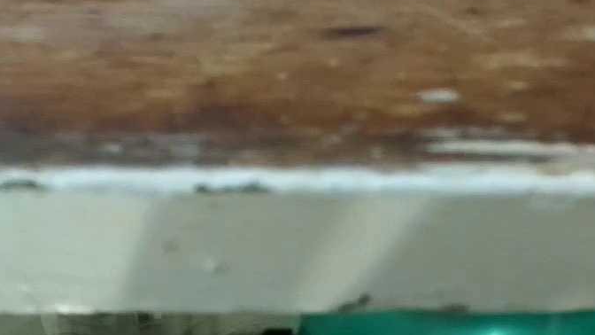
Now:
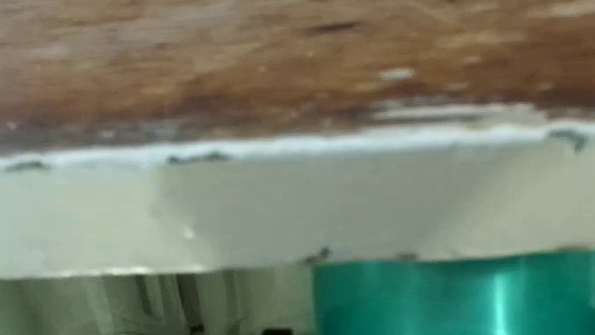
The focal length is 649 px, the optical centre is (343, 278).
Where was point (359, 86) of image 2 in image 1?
[401, 108]
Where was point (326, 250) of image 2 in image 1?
[366, 297]
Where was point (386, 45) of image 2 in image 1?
[417, 59]
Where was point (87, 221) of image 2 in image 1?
[85, 252]
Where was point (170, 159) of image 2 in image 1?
[198, 189]
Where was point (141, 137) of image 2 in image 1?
[156, 156]
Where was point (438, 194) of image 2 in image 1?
[502, 244]
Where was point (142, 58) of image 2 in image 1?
[136, 51]
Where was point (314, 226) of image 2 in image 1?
[357, 271]
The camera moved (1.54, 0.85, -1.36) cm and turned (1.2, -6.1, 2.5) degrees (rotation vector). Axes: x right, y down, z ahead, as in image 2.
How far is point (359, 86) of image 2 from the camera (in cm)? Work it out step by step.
Match in image 1: (401, 108)
Lens distortion: small
Corrected for the turn = (401, 108) rotated by (-1.2, 6.1, -2.5) degrees = (464, 116)
Parallax in x = 464 - 359 = 105 px
Pixels from centre = 464 - 343 = 121 px
Depth = (focal length * move right - pixels from centre * move ahead) / parallax = (649 * 1.54 - 121 * (-1.36)) / 105 = (999.46 - (-164.56)) / 105 = 1164.02 / 105 = 11.1 cm
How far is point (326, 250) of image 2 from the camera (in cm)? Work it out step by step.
Match in image 1: (366, 297)
Lens distortion: small
Corrected for the turn = (366, 297) rotated by (-1.2, 6.1, -2.5) degrees = (437, 308)
Parallax in x = 437 - 326 = 111 px
Pixels from centre = 437 - 343 = 94 px
Depth = (focal length * move right - pixels from centre * move ahead) / parallax = (649 * 1.54 - 94 * (-1.36)) / 111 = (999.46 - (-127.84)) / 111 = 1127.3 / 111 = 10.2 cm
